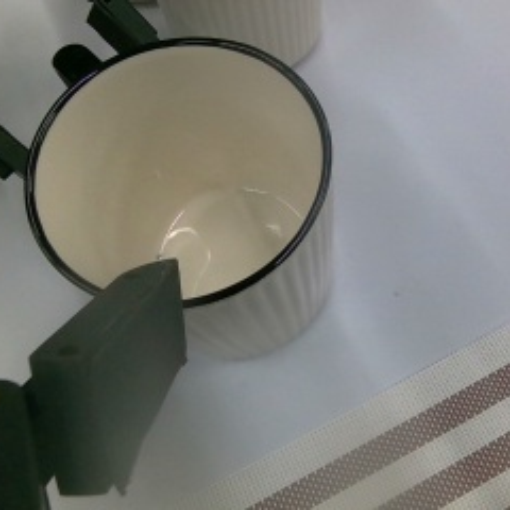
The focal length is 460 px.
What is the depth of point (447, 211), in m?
0.226
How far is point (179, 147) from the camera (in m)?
0.184
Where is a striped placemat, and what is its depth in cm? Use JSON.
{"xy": [472, 438], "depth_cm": 18.7}
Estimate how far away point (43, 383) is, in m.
0.063
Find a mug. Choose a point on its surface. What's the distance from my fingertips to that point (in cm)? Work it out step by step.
Where the fingertips would meet: at (354, 281), depth ≈ 11.2 cm
Mug: at (277, 26), depth ≈ 23.0 cm
Ahead = object depth - fingertip depth = 23.0 - 11.2 = 11.8 cm
Right of the fingertips ≈ -2.9 cm
Down from the fingertips ≈ -12.1 cm
Distance = sqrt(ahead^2 + right^2 + down^2) = sqrt(11.8^2 + (-2.9)^2 + (-12.1)^2) = 17.1 cm
